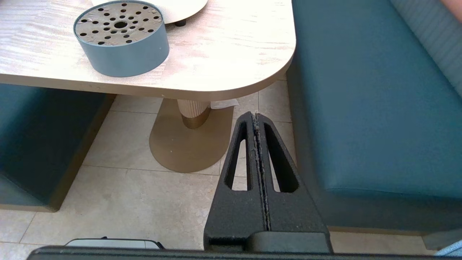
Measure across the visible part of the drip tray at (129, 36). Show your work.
True span ~ 10.9 cm
Edge pixels: (81, 47), (165, 29)
Span in pixels = sqrt((165 - 81)**2 + (47 - 29)**2) = 86 px
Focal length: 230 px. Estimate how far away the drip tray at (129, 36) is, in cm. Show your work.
Distance = focal length * true span / span in pixels = 230 * 10.9 / 86 = 29.2 cm
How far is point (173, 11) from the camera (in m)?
0.389
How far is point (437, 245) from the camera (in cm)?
80.6
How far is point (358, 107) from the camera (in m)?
0.703
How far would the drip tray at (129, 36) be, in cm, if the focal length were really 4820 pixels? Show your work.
Distance = focal length * true span / span in pixels = 4820 * 10.9 / 86 = 610.9 cm
